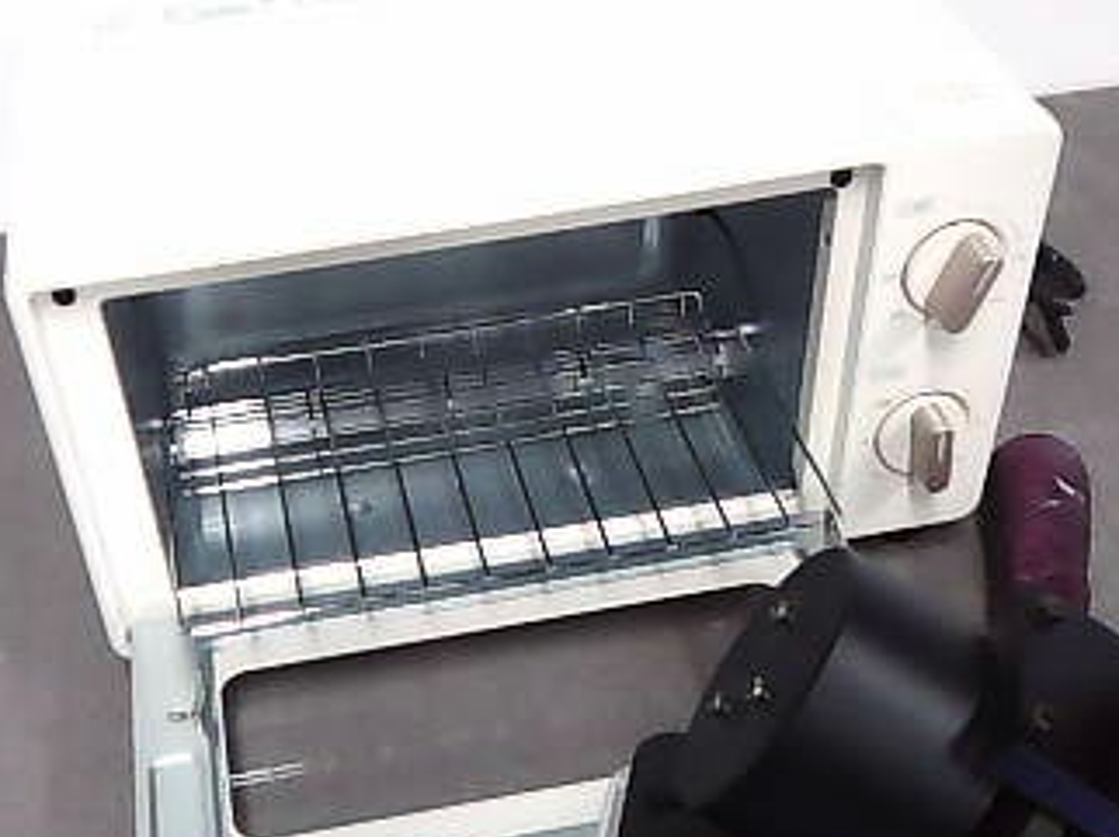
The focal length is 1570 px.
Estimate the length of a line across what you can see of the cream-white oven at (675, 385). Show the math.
Actual span: about 35.3 cm
Endpoints: (70, 499), (1016, 322)
Span in the image = sqrt((1016 - 70)^2 + (499 - 322)^2) = 962 px
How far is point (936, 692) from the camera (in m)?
0.298
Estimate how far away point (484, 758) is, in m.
0.619
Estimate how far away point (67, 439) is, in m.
0.553
